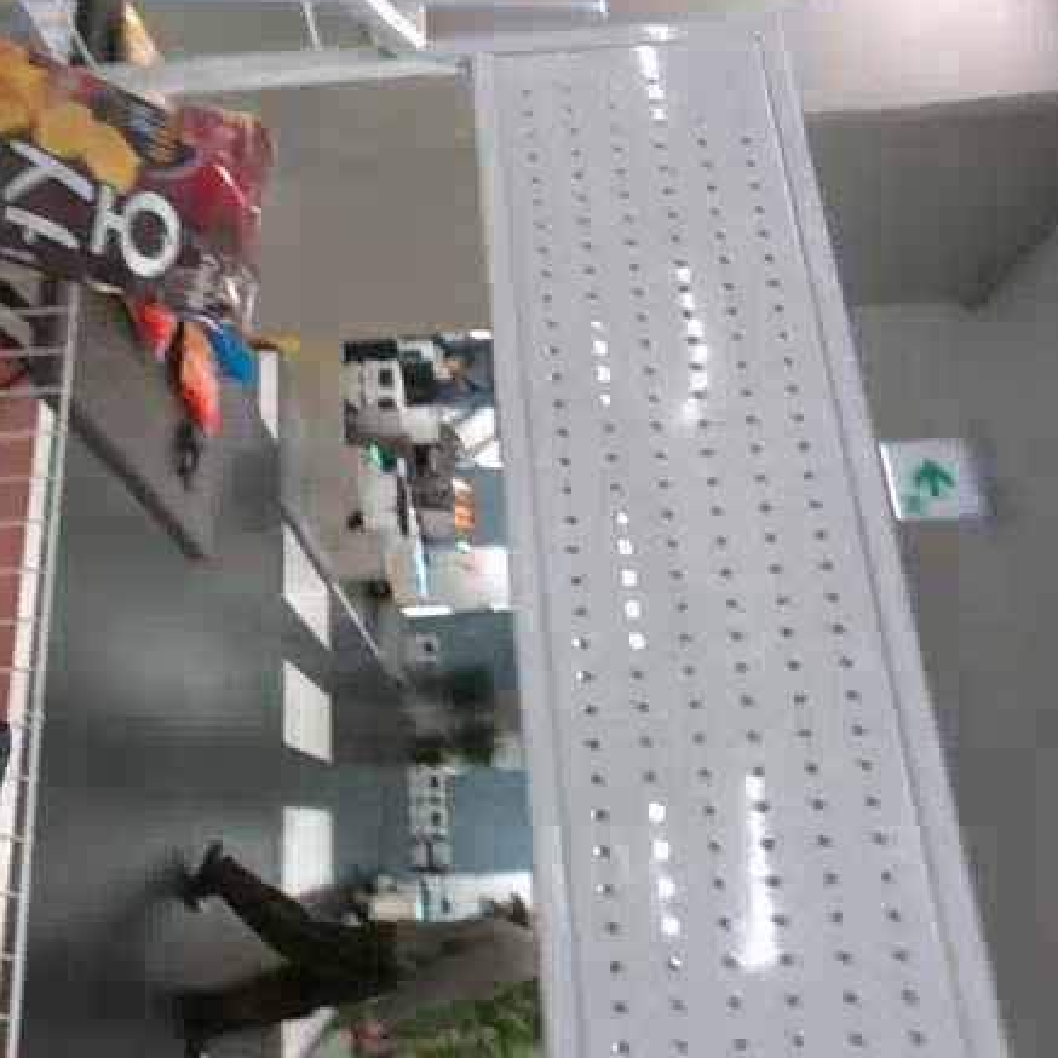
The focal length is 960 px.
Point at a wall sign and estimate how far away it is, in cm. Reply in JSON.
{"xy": [935, 483], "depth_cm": 235.3}
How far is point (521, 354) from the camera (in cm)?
52.3
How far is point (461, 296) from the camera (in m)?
2.417
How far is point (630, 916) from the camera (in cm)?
42.4
